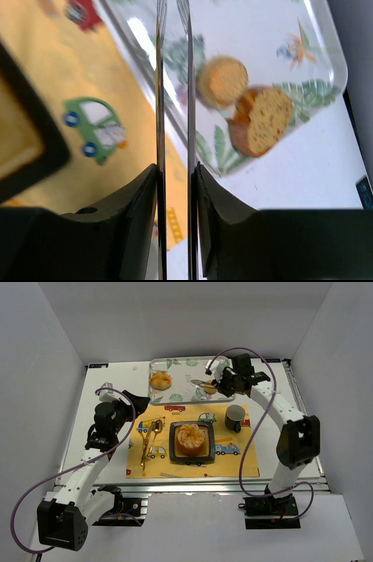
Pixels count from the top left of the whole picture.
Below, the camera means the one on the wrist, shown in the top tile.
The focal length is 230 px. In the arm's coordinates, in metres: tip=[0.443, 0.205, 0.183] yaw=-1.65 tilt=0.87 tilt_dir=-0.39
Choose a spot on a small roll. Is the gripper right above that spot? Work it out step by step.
Small roll: pixel (221, 81)
Where the gripper would land: (139, 147)
Error right in the image ≈ 0.096 m
Error up in the image ≈ 0.086 m
Image right, in the arm's axes = (cos(yaw), sin(yaw)) = (cos(-1.65), sin(-1.65)) = (-0.079, -0.997)
Image up, in the arm's axes = (-sin(yaw), cos(yaw)) = (0.997, -0.079)
Move = error right * image right + error up * image up = 0.096 * (-0.079, -0.997) + 0.086 * (0.997, -0.079) = (0.078, -0.103) m
Target = tip + move = (0.443, 0.205) + (0.078, -0.103) = (0.521, 0.102) m
Length of the move = sqrt(0.078^2 + (-0.103)^2) = 0.129 m
Lined up (within 0.02 m)? 0.129 >= 0.02, so no
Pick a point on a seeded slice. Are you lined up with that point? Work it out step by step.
Seeded slice: pixel (262, 120)
Where the gripper would land: (139, 147)
Error right in the image ≈ 0.169 m
Error up in the image ≈ 0.040 m
Image right, in the arm's axes = (cos(yaw), sin(yaw)) = (cos(-1.65), sin(-1.65)) = (-0.079, -0.997)
Image up, in the arm's axes = (-sin(yaw), cos(yaw)) = (0.997, -0.079)
Move = error right * image right + error up * image up = 0.169 * (-0.079, -0.997) + 0.040 * (0.997, -0.079) = (0.027, -0.172) m
Target = tip + move = (0.443, 0.205) + (0.027, -0.172) = (0.470, 0.033) m
Length of the move = sqrt(0.027^2 + (-0.172)^2) = 0.174 m
Lined up (within 0.02 m)? 0.174 >= 0.02, so no
